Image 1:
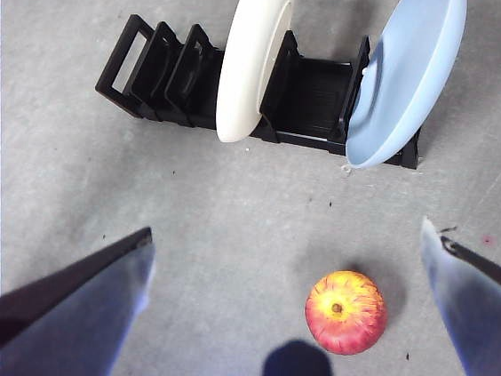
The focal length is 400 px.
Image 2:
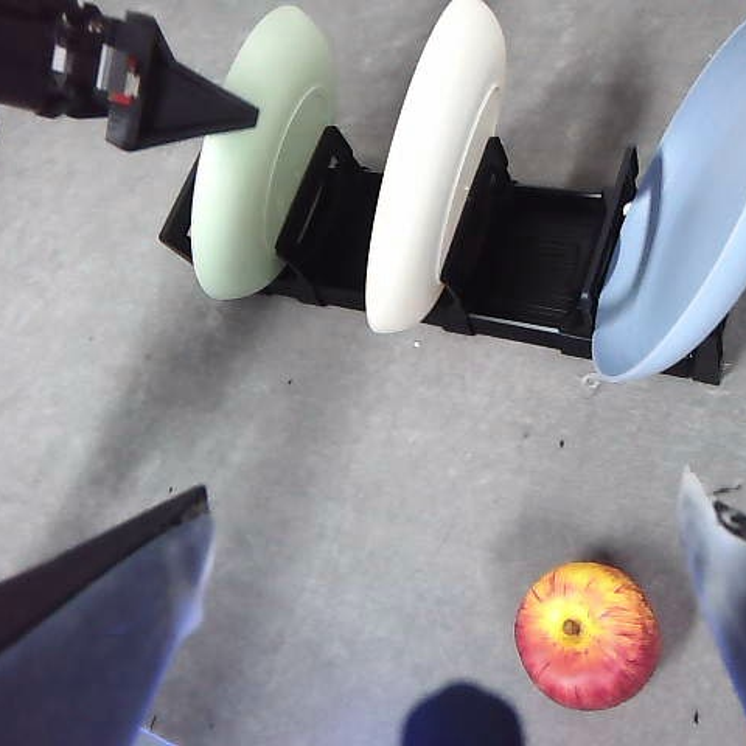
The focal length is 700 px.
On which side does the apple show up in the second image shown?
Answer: right
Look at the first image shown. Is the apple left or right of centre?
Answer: right
